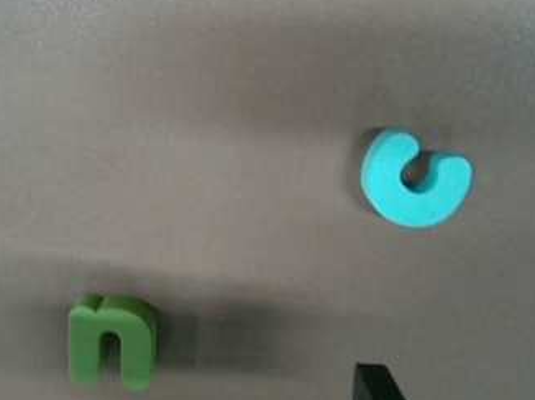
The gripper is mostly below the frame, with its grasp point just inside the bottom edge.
1. State the lateral offset of the small green letter at <97, 317> with respect to the gripper tips. Tell me briefly.
Just about 1.9 centimetres to the left.
2. what's the forward distance to the small green letter at <97, 317> from the fingertips along the tool axis
Tell me briefly.
Approx. 1.0 centimetres.
3. vertical offset, wrist-cam image, gripper line to the small green letter at <97, 317>
Answer in a sentence.
Nudge it 1.7 centimetres up.
